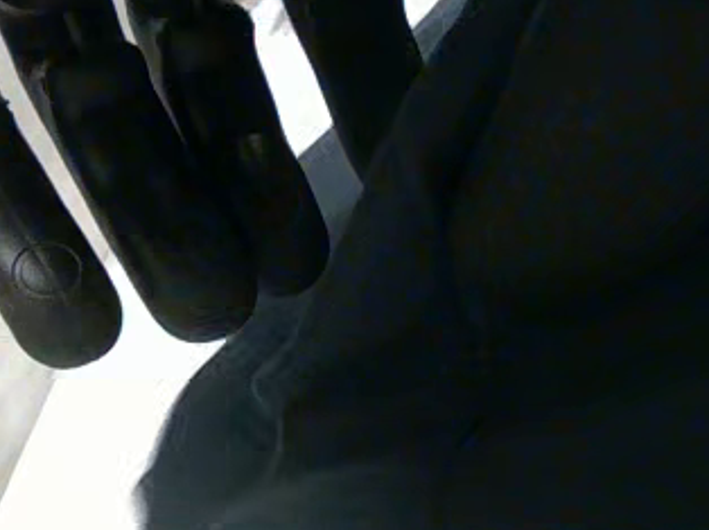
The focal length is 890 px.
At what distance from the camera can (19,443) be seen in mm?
555

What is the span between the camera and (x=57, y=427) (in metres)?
0.51

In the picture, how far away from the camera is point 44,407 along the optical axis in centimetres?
57.9

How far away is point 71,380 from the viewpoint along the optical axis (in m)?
0.55
